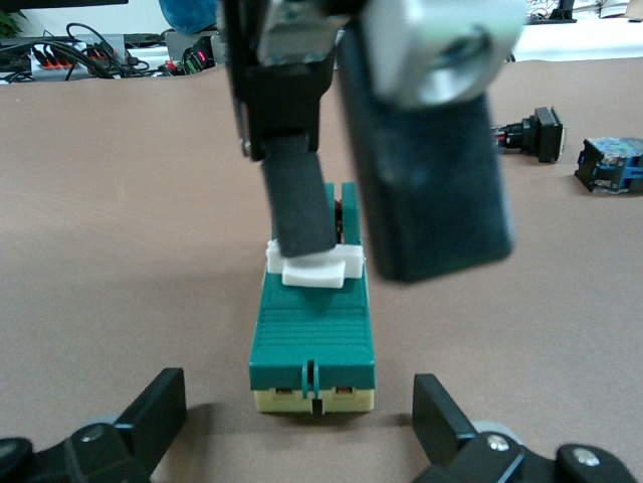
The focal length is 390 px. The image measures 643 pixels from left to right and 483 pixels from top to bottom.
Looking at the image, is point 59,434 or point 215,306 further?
point 215,306

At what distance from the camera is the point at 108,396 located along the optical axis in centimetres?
15.5

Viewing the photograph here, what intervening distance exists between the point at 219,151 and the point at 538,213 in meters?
0.28

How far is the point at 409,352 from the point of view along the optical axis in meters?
0.17

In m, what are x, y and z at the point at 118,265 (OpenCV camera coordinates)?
(-0.121, 0.011, 0.228)

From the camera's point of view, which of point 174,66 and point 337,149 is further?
point 174,66

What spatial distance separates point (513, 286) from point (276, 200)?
135 mm

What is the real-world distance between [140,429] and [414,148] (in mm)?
110

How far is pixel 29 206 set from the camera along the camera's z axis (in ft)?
0.95

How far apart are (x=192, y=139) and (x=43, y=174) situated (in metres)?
0.14

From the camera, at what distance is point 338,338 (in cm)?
14.0

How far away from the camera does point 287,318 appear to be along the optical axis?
14.8 centimetres

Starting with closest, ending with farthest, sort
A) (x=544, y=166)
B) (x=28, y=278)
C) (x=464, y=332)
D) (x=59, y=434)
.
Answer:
(x=59, y=434) → (x=464, y=332) → (x=28, y=278) → (x=544, y=166)

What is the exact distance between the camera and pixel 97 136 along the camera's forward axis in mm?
419

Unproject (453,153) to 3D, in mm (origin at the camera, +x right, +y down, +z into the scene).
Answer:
(26, -19, 80)

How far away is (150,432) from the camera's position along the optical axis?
0.12 meters

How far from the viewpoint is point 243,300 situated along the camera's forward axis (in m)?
0.20

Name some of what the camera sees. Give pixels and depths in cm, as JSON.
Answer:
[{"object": "lever", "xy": [314, 270], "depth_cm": 15.3}]
